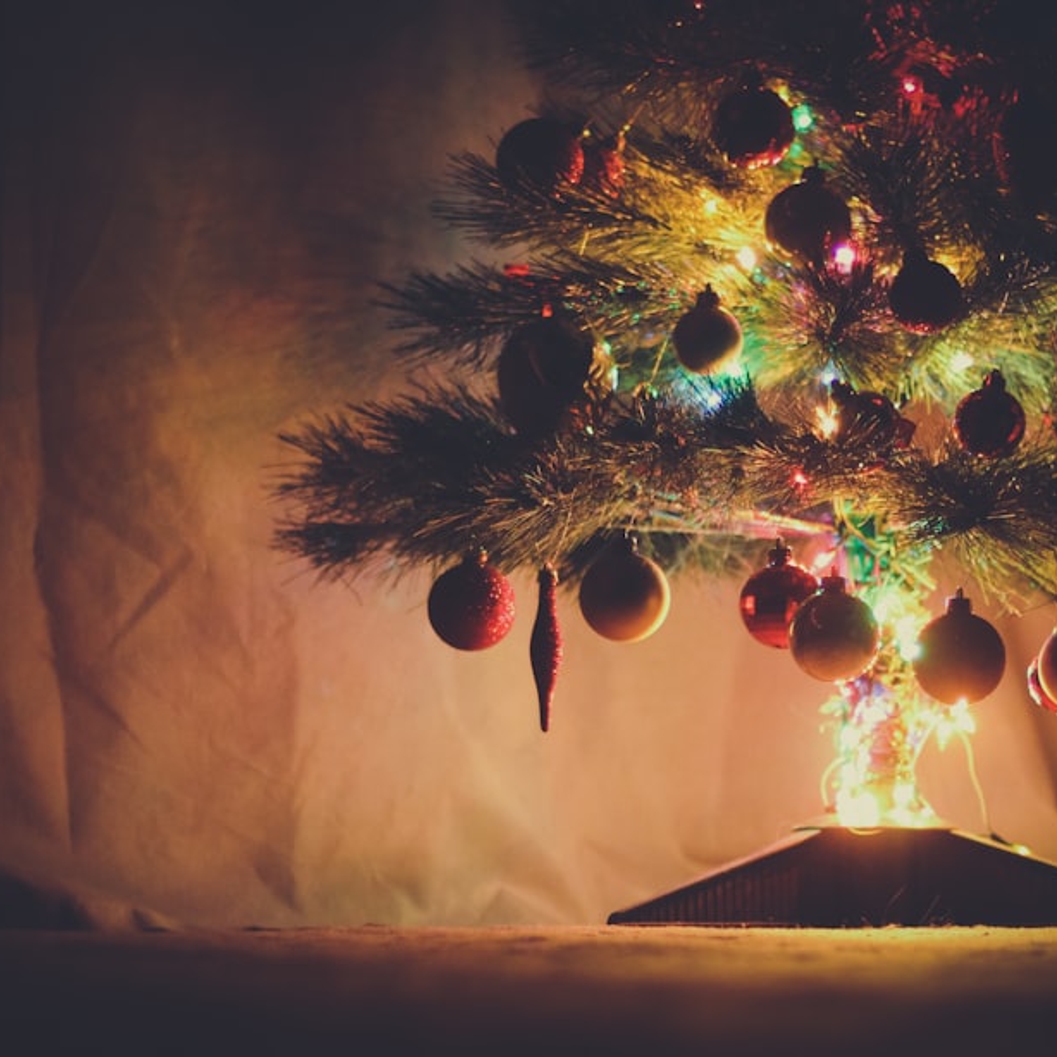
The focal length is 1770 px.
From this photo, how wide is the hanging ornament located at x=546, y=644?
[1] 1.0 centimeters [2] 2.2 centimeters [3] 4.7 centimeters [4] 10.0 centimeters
2
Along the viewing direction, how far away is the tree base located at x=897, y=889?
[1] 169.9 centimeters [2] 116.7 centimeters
2
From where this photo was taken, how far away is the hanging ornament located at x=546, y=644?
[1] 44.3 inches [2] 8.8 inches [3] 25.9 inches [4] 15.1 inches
1
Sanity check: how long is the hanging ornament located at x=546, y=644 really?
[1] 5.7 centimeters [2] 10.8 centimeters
2
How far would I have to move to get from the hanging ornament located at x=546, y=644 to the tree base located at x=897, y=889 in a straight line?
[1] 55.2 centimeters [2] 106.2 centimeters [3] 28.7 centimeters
3
